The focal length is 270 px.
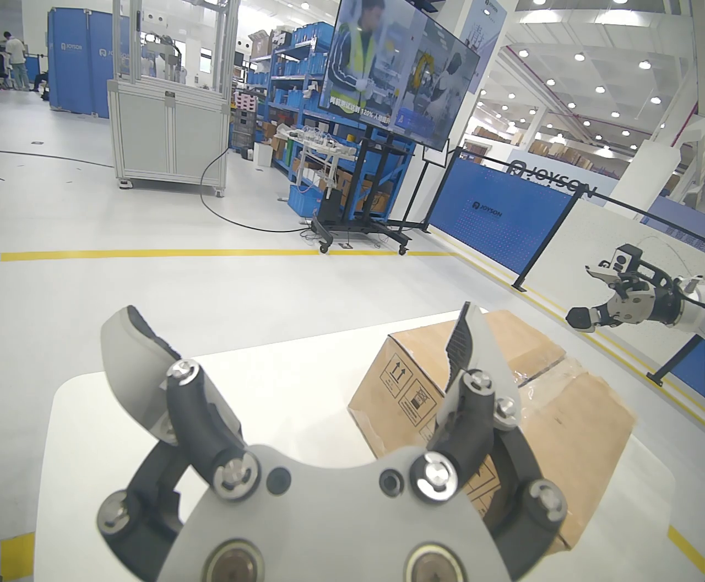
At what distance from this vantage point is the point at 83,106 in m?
3.784

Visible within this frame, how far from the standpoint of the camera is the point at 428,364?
298mm

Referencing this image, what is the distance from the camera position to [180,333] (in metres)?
1.213

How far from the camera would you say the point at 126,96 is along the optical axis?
197.4 centimetres

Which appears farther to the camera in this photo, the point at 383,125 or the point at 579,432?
the point at 383,125

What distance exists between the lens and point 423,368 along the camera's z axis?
287mm

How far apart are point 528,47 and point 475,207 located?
335.0 centimetres

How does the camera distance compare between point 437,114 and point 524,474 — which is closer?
point 524,474

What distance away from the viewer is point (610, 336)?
2.258 meters

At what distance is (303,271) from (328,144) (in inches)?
53.31

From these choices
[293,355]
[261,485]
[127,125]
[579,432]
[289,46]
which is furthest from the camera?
[289,46]

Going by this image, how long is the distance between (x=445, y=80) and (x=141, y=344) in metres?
2.888

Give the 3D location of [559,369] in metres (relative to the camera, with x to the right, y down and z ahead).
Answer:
(0.327, 0.108, 0.371)

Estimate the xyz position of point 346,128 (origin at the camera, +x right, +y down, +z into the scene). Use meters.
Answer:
(0.121, -2.167, 3.351)

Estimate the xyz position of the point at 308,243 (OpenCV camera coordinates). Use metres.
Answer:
(-0.259, -0.481, 2.425)

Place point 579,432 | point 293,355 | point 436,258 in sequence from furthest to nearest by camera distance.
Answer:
point 436,258 → point 293,355 → point 579,432

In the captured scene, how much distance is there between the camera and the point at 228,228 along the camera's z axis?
2.247m

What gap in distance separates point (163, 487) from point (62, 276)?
5.986 feet

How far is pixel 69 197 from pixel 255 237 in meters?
1.484

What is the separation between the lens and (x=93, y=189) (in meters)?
2.151

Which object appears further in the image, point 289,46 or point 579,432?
point 289,46

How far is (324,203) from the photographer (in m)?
2.475

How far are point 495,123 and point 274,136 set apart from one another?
159.03 inches
